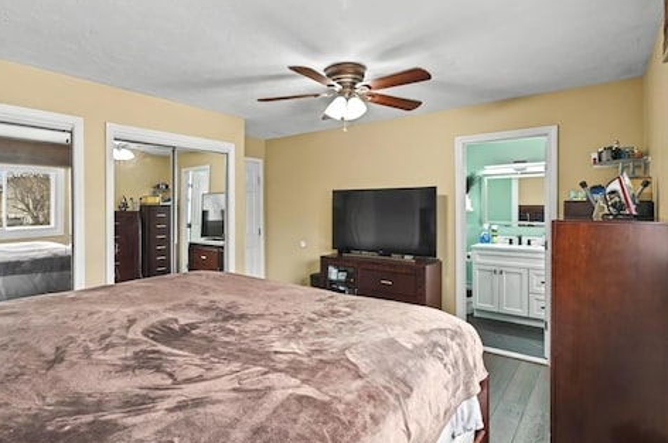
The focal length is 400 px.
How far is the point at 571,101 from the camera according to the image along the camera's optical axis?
11.6 feet

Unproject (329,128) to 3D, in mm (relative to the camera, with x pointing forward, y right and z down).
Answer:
(5021, -81, -1188)

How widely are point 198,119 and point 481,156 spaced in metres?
3.57

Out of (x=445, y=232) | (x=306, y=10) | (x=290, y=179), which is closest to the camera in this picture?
(x=306, y=10)

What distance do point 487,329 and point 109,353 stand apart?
4.22 meters

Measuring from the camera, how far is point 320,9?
6.74ft

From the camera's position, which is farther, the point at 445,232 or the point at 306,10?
the point at 445,232

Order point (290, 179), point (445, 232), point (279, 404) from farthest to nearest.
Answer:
1. point (290, 179)
2. point (445, 232)
3. point (279, 404)

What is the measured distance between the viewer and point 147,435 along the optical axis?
779 millimetres

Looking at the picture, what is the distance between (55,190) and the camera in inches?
115

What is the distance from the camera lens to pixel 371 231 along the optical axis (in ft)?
15.1

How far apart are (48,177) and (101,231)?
57 centimetres

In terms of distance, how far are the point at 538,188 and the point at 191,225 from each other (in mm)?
4128

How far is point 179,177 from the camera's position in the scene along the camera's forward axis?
12.8 ft

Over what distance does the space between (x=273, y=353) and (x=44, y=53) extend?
2642 mm

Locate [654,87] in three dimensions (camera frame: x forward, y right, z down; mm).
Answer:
(2673, 2018, -855)

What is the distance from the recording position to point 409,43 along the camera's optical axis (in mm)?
2493

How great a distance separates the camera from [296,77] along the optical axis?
3061 mm

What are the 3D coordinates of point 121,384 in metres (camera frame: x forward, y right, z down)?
(1.03, -0.58, 0.44)

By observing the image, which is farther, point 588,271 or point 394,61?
point 394,61

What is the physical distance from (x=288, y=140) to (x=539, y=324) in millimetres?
3838

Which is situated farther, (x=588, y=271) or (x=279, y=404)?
(x=588, y=271)

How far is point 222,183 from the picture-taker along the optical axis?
4295mm
